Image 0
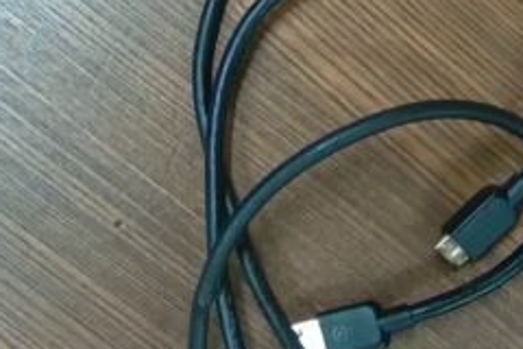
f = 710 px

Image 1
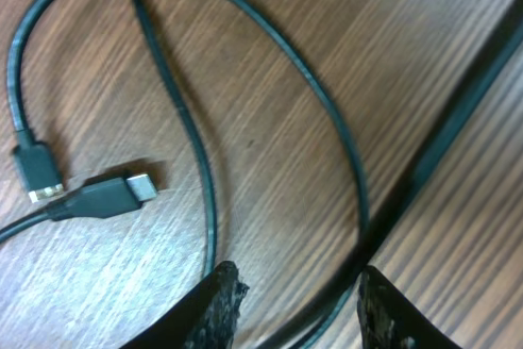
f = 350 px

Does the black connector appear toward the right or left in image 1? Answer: left
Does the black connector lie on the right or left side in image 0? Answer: right
